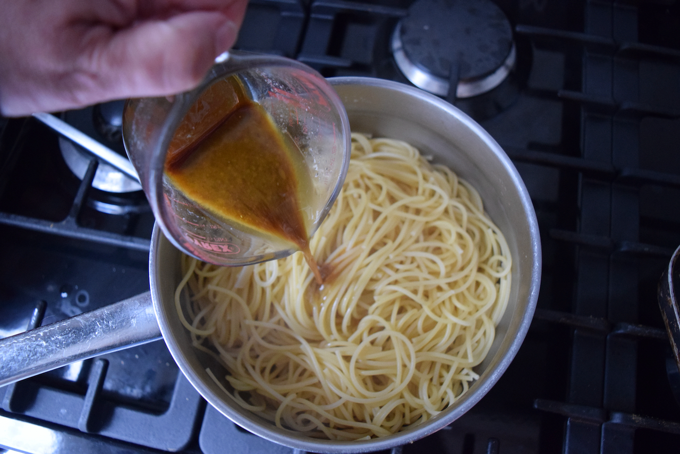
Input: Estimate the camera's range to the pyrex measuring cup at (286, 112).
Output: 28.5 centimetres.
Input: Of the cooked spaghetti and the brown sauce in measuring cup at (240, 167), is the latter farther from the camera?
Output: No.
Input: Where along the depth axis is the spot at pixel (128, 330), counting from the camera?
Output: 26.2 centimetres.
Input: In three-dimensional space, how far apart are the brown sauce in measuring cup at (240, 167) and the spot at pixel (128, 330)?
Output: 8.3 centimetres.
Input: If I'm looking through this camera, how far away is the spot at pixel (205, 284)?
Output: 32.9 centimetres.
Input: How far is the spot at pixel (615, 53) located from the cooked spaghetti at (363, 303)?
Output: 19.7 centimetres.
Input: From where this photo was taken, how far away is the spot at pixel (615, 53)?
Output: 35.4 centimetres.
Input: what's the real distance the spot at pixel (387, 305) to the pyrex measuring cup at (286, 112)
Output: 11.2 centimetres.
